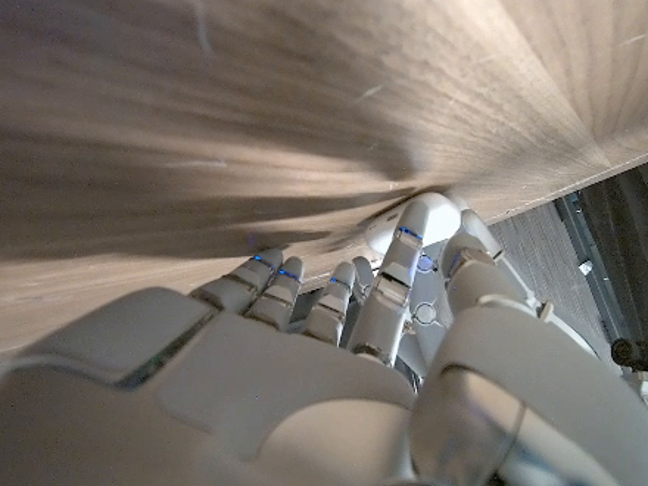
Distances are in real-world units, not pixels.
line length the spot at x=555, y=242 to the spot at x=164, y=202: 2210mm.
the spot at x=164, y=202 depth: 94mm.
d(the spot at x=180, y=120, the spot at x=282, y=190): 53mm.
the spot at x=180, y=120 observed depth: 64mm.
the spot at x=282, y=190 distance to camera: 115mm.
